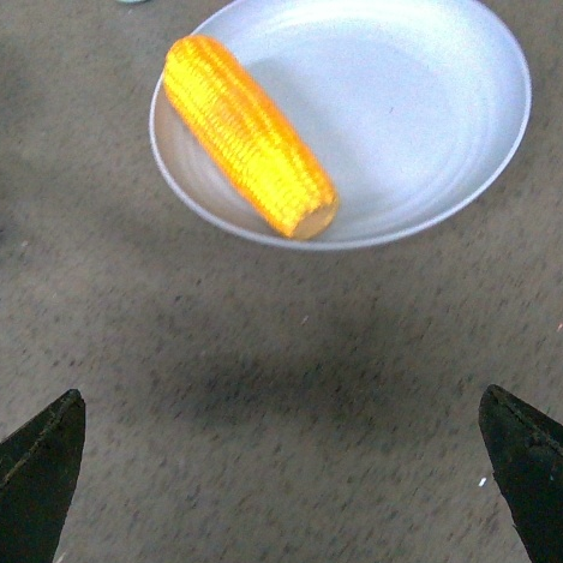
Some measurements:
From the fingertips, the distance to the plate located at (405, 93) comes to 28 cm.
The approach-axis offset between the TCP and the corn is 20 cm.
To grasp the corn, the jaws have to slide left.
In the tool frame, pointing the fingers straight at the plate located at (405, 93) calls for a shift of 10 cm right and 3 cm up.
